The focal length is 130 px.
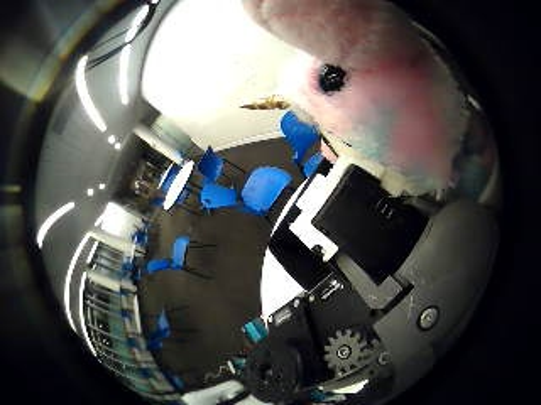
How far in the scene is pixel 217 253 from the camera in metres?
1.74

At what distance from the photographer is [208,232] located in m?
2.08

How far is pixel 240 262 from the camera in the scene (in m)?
1.49

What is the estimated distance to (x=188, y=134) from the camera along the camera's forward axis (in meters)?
3.18

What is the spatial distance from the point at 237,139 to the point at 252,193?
2.32 m

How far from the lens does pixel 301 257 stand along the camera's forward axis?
27.5 cm

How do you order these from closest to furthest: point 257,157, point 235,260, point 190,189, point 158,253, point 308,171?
point 308,171
point 235,260
point 190,189
point 257,157
point 158,253

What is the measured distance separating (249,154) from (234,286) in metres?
2.47

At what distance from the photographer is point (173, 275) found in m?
2.04

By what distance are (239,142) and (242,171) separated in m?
1.23

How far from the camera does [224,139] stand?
305.3 cm

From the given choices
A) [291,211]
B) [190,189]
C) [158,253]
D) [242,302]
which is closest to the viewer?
[291,211]

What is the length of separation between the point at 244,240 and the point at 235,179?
124.5cm

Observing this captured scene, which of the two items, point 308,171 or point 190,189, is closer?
point 308,171

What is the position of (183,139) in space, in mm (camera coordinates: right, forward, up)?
(-3335, 4059, 2326)

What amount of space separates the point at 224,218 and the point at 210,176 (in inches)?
30.13

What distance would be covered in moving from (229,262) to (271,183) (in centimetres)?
124.7

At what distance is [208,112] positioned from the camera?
221.8 centimetres

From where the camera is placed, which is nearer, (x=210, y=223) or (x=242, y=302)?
(x=242, y=302)

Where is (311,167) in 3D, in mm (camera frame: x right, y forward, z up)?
(348, 978, 249)

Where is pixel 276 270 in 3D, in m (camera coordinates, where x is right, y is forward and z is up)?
(0.029, 0.449, -0.281)

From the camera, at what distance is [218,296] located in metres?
1.37

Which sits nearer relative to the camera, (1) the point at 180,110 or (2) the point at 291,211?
(2) the point at 291,211
